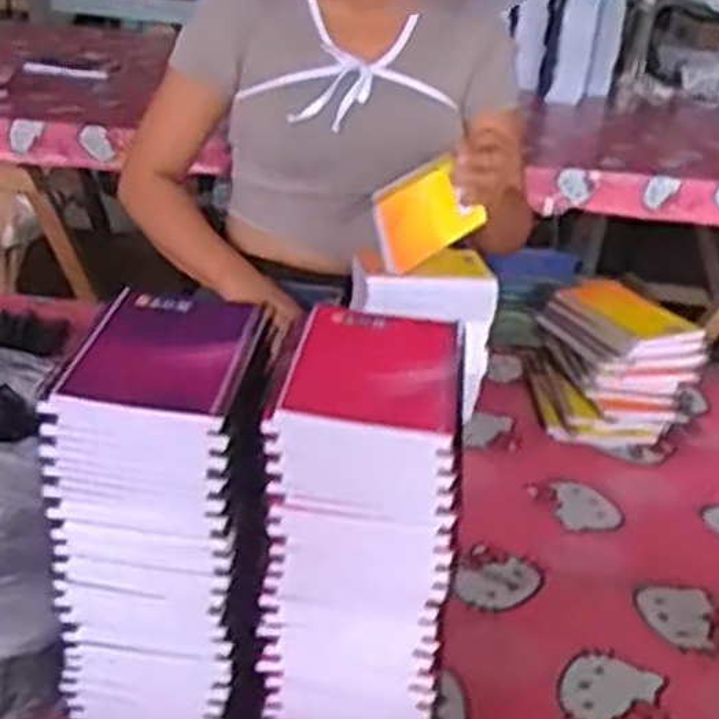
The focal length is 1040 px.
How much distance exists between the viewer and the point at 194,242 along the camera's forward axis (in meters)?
1.336

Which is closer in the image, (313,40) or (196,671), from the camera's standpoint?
(196,671)

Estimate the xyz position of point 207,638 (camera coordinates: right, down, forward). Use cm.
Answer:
(-7.8, 14.3, 53.1)

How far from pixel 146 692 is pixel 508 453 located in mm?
578

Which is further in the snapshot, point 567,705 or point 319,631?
point 567,705

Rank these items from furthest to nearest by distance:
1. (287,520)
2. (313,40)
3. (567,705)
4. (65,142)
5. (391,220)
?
(65,142) → (313,40) → (391,220) → (567,705) → (287,520)

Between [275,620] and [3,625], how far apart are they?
0.203 metres

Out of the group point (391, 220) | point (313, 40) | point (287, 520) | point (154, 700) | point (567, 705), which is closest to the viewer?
point (287, 520)

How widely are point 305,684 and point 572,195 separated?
1.891 metres

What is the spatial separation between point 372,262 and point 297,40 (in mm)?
343

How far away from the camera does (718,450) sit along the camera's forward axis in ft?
3.657

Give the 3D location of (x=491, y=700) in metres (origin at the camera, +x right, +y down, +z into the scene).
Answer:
(0.091, 0.237, 0.734)

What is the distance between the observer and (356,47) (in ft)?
4.181

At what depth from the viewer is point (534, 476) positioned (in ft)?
3.370

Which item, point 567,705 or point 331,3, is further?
point 331,3

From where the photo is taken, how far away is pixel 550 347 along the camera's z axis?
3.924 ft

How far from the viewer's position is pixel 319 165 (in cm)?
126.0

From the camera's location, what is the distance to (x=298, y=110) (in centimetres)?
123.0

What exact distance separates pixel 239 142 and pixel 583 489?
607 millimetres

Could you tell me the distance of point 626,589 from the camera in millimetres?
879

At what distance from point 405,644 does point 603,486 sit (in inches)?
20.91

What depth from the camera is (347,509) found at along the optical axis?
1.651 feet

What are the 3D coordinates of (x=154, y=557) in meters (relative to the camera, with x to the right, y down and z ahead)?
(-0.102, 0.098, 0.510)
